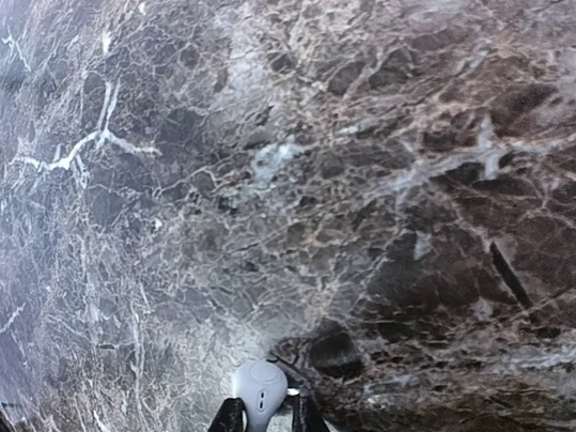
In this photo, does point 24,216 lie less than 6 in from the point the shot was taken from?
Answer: nope
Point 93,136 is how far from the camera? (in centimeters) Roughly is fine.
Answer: 16 cm
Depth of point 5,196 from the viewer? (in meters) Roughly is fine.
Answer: 0.26 m
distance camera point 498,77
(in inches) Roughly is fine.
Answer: 3 in
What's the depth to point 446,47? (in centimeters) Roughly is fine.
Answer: 7 cm
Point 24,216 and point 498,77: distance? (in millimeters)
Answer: 292 mm
